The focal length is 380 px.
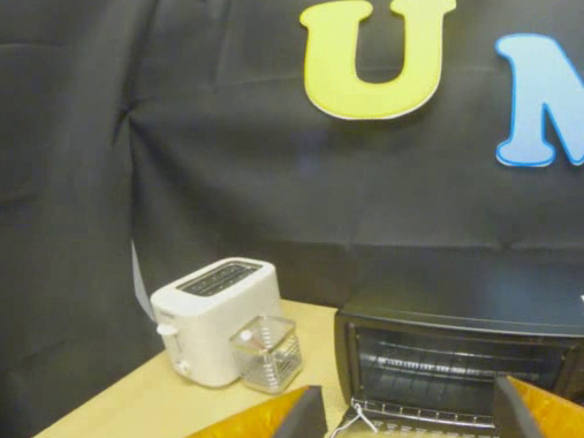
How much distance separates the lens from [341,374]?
0.46 metres

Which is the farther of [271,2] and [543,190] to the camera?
[271,2]

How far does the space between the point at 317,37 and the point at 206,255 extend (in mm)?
686

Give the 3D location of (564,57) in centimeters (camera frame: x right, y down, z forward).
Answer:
(50.5, -37.8, 51.1)

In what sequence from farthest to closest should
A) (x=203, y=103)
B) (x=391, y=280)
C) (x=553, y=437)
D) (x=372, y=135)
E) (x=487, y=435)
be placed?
(x=203, y=103) → (x=372, y=135) → (x=391, y=280) → (x=487, y=435) → (x=553, y=437)

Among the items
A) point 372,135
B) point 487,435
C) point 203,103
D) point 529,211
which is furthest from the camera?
point 203,103

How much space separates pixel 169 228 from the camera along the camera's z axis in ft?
3.40

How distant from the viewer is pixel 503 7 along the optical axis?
547 mm

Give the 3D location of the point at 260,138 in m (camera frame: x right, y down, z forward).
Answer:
(-0.080, -0.210, 0.851)

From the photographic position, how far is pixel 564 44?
1.656 feet

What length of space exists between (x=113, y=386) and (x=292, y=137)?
0.69 meters

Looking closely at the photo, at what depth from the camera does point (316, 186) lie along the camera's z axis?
0.81 meters

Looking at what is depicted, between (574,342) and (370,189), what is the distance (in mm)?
539

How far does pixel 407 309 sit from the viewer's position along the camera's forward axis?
414 millimetres

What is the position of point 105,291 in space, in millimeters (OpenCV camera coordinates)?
(-527, 211, 905)

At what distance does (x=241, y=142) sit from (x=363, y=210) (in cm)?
35.2

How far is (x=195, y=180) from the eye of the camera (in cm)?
96.1

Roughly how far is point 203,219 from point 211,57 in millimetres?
483

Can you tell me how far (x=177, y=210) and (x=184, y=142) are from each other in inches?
8.28

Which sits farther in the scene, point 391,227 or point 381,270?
point 391,227

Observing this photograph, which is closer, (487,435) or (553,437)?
(553,437)

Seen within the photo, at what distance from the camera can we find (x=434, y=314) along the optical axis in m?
0.40

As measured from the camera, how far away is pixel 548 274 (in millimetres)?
458
